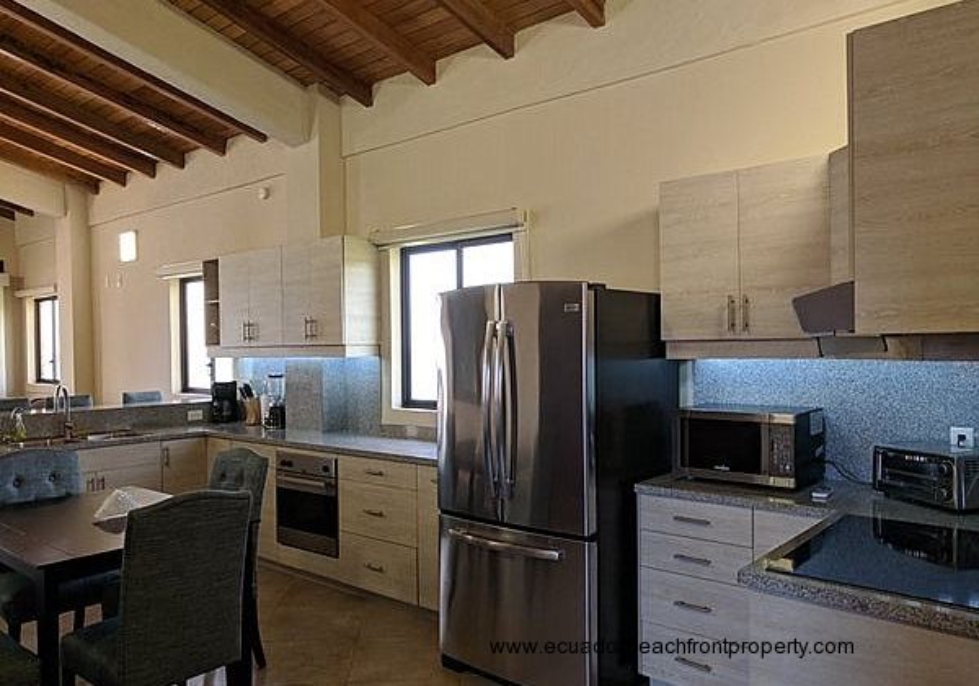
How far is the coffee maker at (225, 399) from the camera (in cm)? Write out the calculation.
Edge pixels: (225, 381), (225, 423)
Physical span ≈ 33.4 cm
Span in pixels = 423 - 381 = 42 px
Focal length ≈ 710 px
Depth = focal length * physical span / span in pixels = 710 * 33.4 / 42 = 564.6 cm
